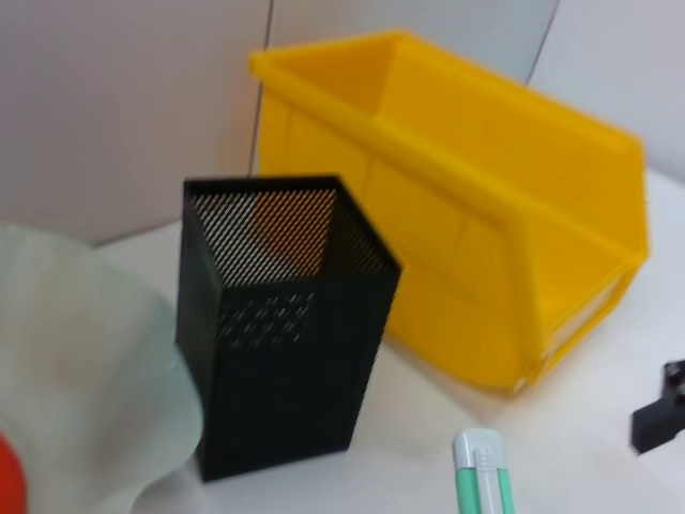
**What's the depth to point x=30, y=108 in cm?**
Its depth is about 32.2 centimetres.

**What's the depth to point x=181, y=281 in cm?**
Its depth is about 28.7 centimetres.

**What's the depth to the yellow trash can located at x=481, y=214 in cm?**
Its depth is about 30.1 centimetres.

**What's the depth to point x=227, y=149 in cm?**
Its depth is about 43.4 centimetres.

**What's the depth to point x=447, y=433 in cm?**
Its depth is about 33.3 centimetres.

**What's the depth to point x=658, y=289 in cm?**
Its depth is about 47.9 centimetres.

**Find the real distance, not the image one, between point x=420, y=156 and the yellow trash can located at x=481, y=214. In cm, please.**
Approximately 4.0 centimetres.

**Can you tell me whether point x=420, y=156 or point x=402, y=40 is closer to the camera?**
Point x=420, y=156 is closer.

